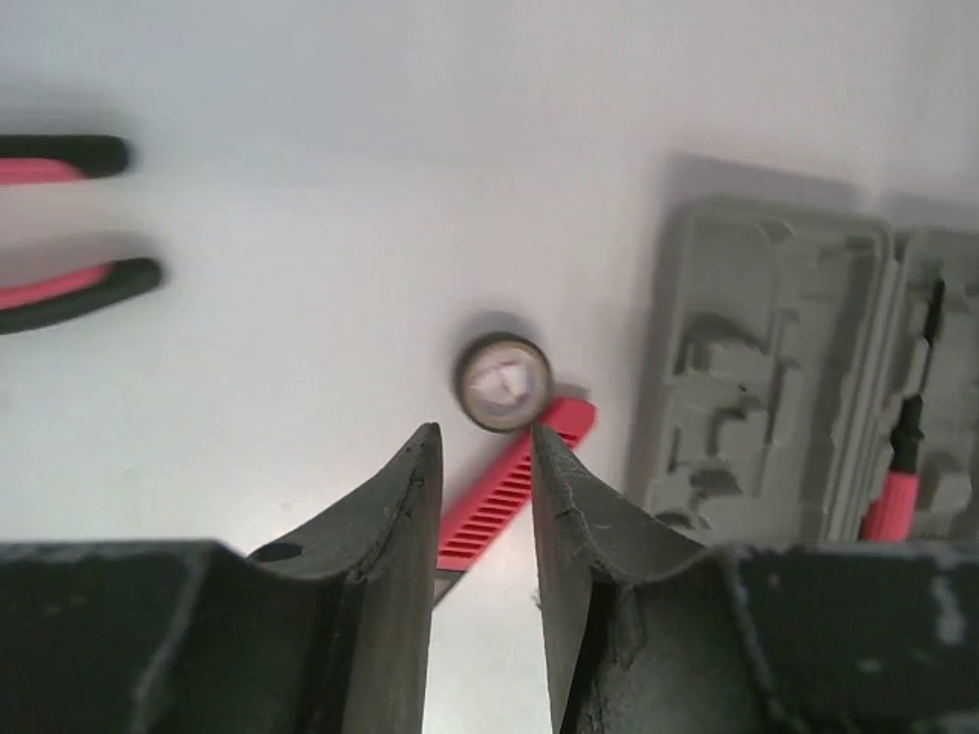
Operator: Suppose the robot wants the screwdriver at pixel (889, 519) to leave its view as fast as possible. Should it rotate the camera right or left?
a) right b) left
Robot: b) left
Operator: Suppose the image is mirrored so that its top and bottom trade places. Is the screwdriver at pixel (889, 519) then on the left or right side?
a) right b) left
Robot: a) right
